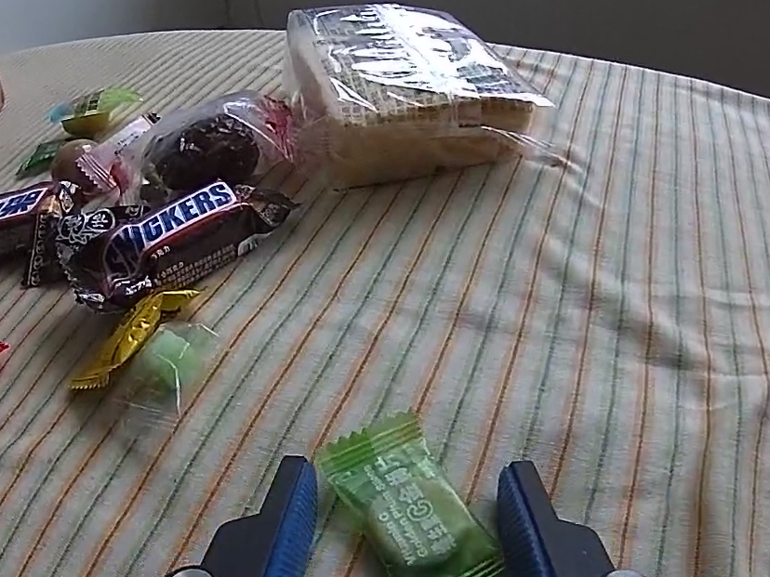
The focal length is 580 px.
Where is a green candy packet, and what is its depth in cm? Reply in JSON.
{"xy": [441, 558], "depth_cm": 11.1}
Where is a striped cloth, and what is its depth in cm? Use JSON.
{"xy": [766, 345], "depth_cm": 14.9}
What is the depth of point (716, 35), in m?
0.532
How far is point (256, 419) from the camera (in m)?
0.142
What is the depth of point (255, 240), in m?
0.188
